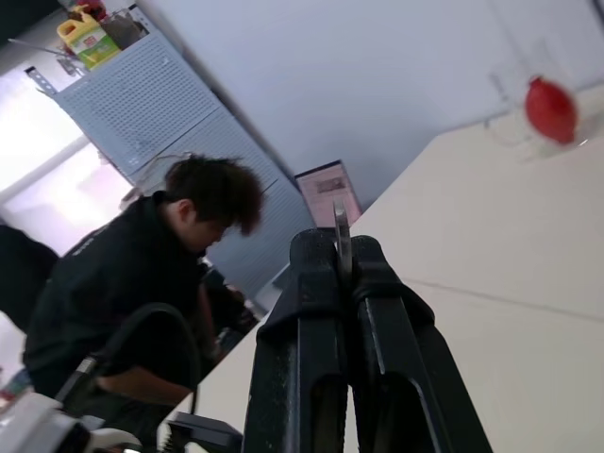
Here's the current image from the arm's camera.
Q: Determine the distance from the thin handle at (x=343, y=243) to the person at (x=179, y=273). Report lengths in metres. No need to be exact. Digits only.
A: 0.9
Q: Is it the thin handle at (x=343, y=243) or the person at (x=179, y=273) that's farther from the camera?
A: person
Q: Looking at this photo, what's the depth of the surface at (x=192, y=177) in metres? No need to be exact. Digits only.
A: 0.9
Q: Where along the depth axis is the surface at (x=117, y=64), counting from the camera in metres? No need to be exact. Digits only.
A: 1.3
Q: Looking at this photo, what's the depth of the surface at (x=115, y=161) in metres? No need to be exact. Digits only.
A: 1.4
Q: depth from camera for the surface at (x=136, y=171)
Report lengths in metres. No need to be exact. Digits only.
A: 1.4
